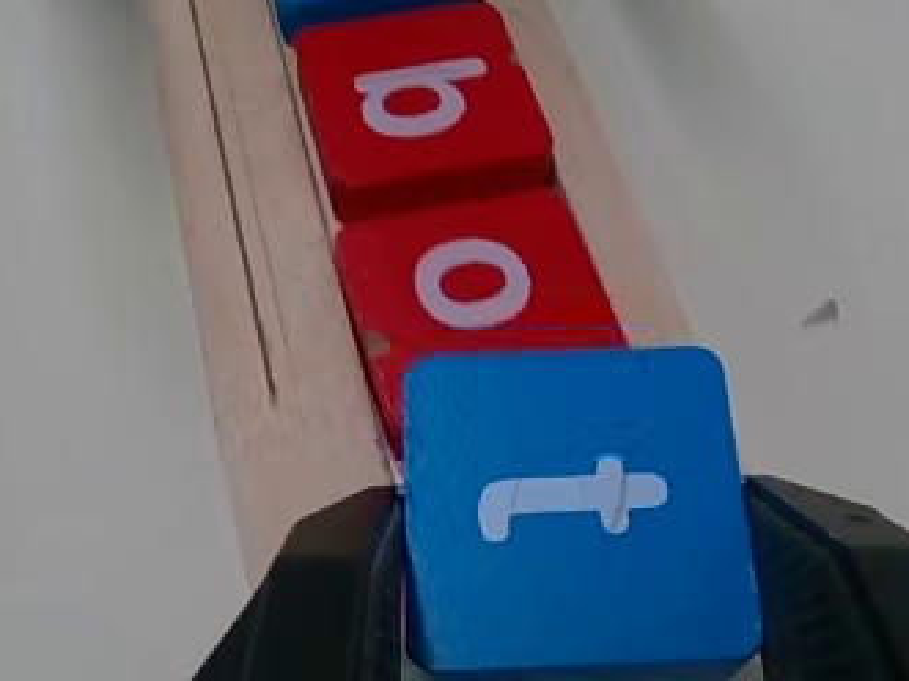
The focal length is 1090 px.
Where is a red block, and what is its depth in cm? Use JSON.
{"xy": [427, 113], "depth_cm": 14.9}
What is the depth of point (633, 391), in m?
0.100
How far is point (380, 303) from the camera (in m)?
0.134
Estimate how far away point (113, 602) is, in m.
0.127
